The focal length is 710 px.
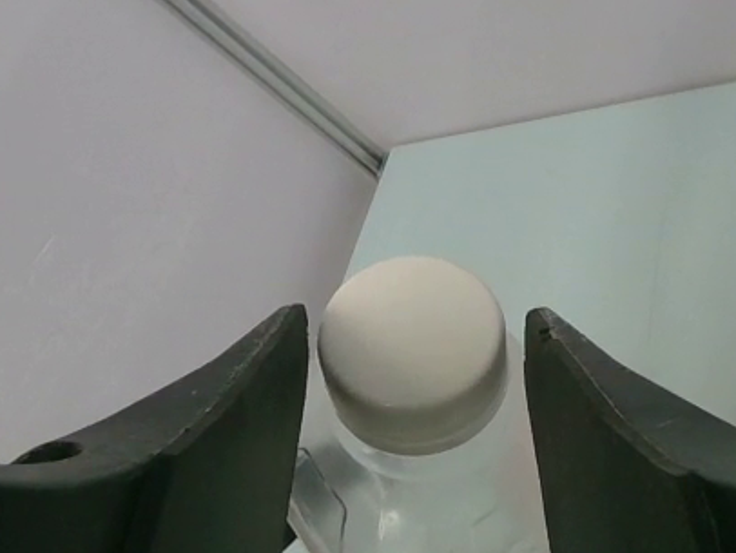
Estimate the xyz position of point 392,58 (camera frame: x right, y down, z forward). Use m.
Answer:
(0.030, -0.260, 0.836)

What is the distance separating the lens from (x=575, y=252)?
0.70m

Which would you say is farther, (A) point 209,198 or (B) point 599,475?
(A) point 209,198

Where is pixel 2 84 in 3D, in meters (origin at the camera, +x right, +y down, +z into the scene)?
(-0.366, -0.194, 0.727)

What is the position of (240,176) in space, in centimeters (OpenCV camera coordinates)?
(-16.3, -12.9, 92.2)

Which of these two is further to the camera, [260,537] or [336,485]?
[336,485]

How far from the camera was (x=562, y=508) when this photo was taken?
0.11 m

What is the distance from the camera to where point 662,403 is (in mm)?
91

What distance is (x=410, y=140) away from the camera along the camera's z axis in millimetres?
995

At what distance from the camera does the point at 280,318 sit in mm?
138

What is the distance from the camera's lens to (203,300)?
881 millimetres

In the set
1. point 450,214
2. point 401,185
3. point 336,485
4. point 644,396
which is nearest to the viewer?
point 644,396

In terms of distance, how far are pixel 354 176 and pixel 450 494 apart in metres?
0.91

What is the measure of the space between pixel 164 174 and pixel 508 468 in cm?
74.2

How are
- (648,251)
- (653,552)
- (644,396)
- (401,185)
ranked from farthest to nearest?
(401,185) → (648,251) → (644,396) → (653,552)

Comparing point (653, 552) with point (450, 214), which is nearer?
point (653, 552)

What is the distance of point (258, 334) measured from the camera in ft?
0.42

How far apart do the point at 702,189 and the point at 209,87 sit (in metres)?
0.59

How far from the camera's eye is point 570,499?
0.10 meters

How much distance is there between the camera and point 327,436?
0.18 meters

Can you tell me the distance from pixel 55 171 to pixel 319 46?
33.6 centimetres

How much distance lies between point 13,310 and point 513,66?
58.2cm

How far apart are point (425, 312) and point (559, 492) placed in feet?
0.17
